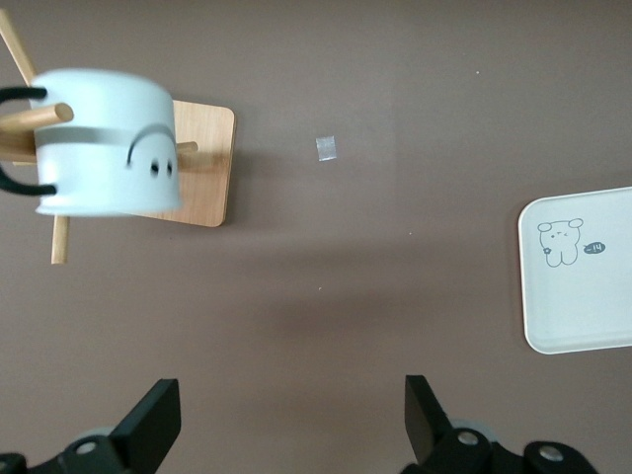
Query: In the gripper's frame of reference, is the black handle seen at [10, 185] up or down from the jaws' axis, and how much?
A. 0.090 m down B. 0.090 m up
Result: B
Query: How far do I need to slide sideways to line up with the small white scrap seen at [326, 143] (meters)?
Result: 0.019 m right.
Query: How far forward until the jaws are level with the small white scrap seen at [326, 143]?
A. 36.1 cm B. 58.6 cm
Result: A
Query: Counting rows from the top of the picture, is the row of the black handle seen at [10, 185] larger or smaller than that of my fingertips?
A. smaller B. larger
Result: A
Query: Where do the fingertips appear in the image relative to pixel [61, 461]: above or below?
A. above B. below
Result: A
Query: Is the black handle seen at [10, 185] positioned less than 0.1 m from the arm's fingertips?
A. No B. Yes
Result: A
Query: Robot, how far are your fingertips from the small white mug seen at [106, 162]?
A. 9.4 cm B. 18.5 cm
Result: B
